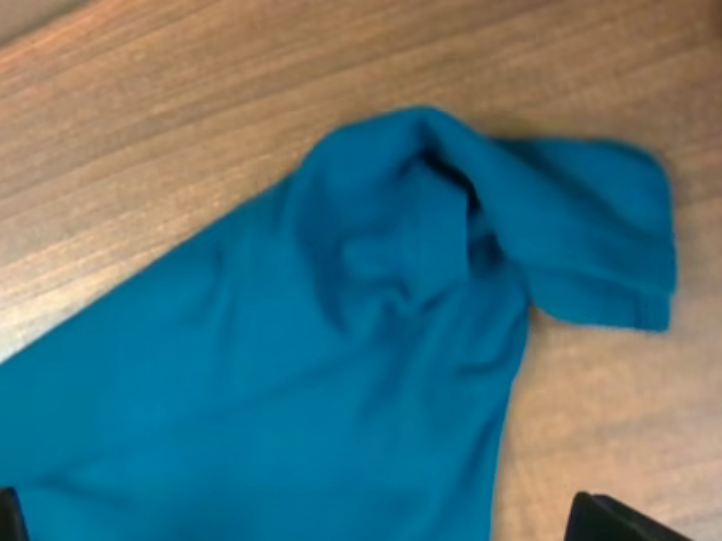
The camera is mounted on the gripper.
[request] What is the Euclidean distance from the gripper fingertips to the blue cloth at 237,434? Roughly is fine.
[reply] Roughly 8 inches.
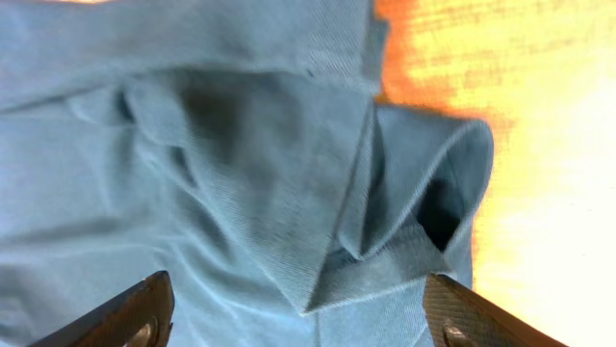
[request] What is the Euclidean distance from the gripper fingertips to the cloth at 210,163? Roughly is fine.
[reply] Roughly 3 inches.
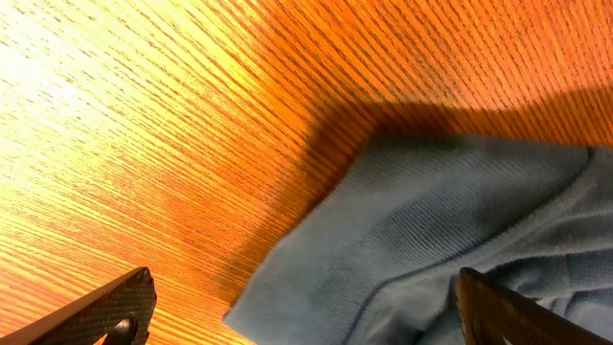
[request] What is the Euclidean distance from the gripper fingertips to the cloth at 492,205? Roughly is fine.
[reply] Roughly 4 inches.
